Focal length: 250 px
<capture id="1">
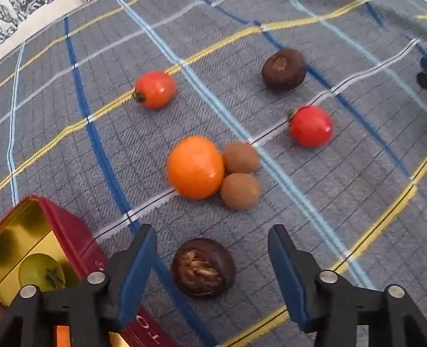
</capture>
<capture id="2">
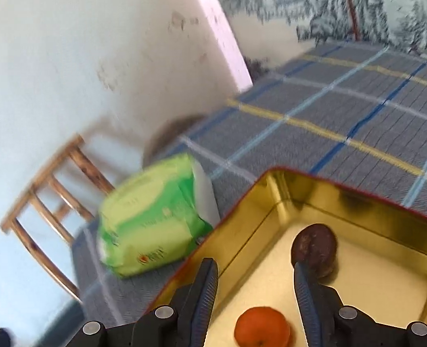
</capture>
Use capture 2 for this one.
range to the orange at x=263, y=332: 13.4 cm
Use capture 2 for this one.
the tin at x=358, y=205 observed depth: 16.3 cm
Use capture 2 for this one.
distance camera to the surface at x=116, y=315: 22.5 cm
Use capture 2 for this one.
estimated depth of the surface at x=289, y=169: 19.8 cm
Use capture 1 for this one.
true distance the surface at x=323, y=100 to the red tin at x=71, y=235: 22.0 cm
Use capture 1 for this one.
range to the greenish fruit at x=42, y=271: 11.9 cm
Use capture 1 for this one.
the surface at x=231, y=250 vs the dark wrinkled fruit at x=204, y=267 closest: the dark wrinkled fruit at x=204, y=267
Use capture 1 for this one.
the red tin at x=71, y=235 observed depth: 12.3 cm
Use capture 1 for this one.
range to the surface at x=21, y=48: 31.3 cm
